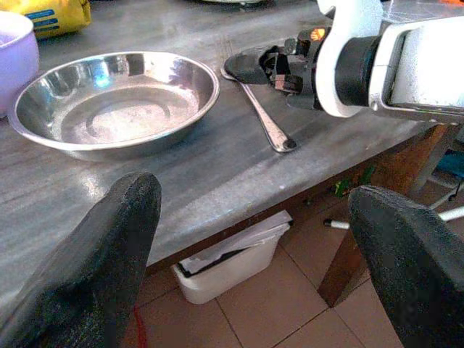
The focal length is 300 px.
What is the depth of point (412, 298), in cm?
6.8
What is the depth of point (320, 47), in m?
0.201
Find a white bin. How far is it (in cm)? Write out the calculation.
Position in the image: (228, 258)
Edge pixels: (180, 287), (280, 238)
Size in pixels = √((280 − 180)² + (287 − 238)²) = 111 px
Physical size ≈ 28.7 cm
Depth = focal length × physical size ÷ size in pixels = 300 × 28.7 ÷ 111 = 77.6 cm
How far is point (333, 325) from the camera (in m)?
0.810
